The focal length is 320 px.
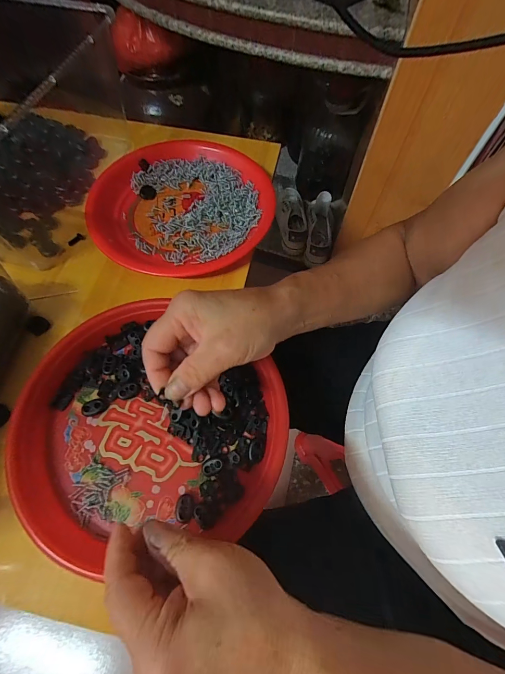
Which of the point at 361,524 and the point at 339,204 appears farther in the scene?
the point at 339,204

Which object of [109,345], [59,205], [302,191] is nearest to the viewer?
[109,345]

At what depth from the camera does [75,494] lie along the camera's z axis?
27.7cm

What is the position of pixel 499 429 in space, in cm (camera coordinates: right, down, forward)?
(13.0, 4.9, 16.6)

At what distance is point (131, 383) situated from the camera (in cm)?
31.2

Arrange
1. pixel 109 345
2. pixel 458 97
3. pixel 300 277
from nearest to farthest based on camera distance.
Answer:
pixel 300 277
pixel 109 345
pixel 458 97

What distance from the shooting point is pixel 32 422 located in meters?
0.291

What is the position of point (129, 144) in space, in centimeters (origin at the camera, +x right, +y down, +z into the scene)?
(-18.5, -29.1, 47.8)

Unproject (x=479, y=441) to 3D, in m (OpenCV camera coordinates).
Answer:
(0.124, 0.057, 0.174)

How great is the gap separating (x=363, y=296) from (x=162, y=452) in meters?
0.239

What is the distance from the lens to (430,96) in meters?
0.482

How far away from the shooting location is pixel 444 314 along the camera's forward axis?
206mm

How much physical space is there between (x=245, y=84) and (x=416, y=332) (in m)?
1.035

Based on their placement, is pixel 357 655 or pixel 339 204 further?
pixel 339 204

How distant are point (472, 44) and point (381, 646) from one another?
0.372 meters

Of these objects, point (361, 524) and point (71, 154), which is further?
point (71, 154)

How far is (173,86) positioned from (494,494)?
1.111 m

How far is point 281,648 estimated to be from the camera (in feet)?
0.507

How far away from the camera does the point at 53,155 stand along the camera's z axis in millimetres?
445

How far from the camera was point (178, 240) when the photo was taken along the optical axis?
1.295 feet

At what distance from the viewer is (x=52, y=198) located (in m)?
0.422

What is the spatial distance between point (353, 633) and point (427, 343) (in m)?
0.184

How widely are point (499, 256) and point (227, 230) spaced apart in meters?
0.295
